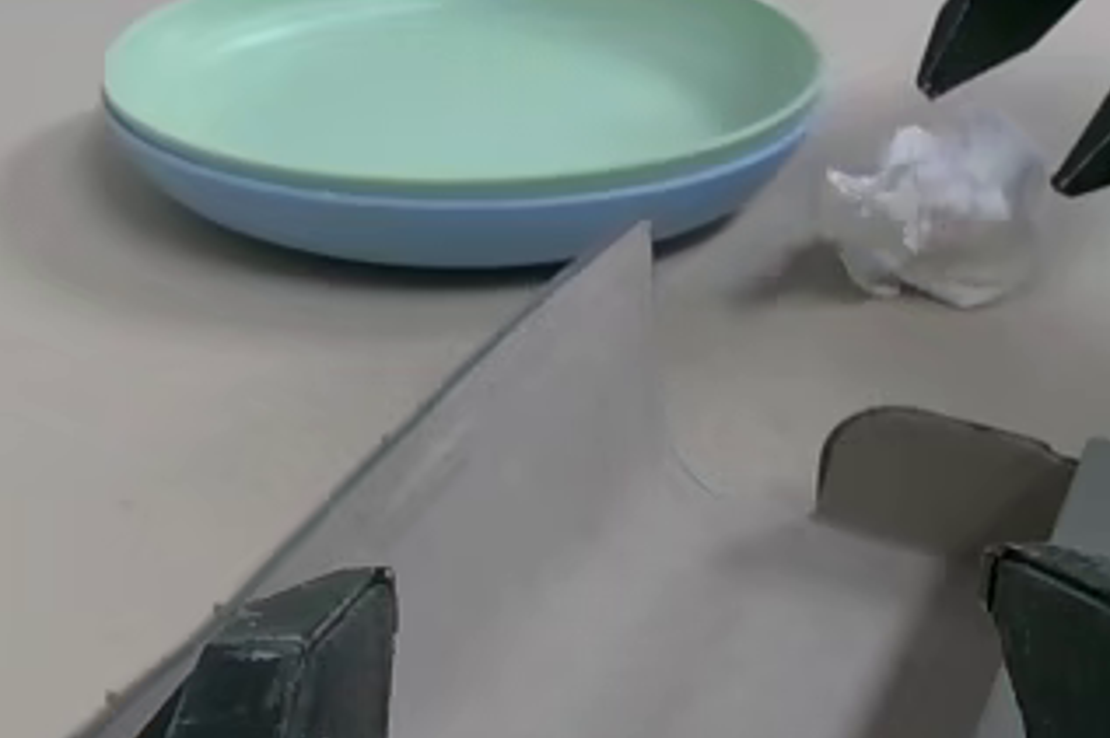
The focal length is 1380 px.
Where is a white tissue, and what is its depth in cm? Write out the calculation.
Position in the image: (940, 225)
Edges: (825, 188), (1033, 216)
Apparent span = sqrt((1033 - 825)^2 + (216 - 188)^2) = 210 px
Physical span: about 4.6 cm
Distance from the camera = focal length * physical span / apparent span = 1380 * 4.6 / 210 = 30.2 cm
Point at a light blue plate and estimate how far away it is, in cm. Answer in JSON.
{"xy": [502, 232], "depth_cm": 30.7}
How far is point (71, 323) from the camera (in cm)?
28.5
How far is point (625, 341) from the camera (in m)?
0.232
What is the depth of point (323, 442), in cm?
25.0
